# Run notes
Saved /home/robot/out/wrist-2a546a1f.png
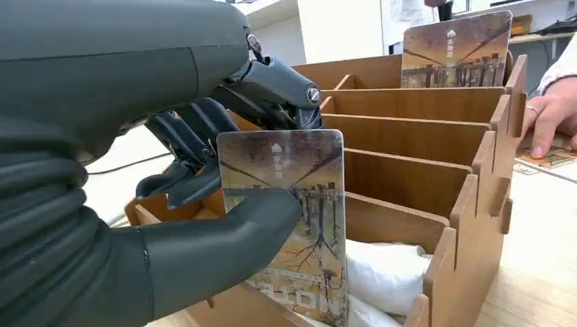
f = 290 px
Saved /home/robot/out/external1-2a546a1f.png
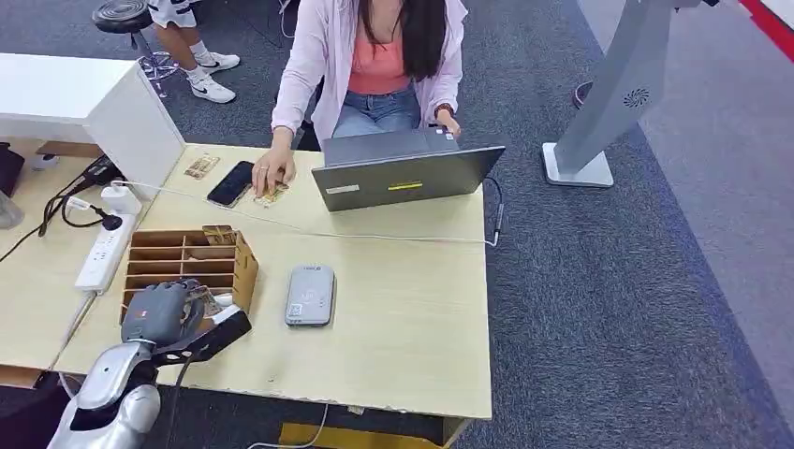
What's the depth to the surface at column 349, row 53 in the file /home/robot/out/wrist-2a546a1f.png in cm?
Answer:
43.7 cm
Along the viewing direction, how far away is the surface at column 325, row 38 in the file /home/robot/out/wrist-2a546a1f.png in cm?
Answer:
41.2 cm
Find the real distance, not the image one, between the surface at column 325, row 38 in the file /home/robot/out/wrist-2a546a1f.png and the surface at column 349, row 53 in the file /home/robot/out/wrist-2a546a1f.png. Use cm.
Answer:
4.7 cm
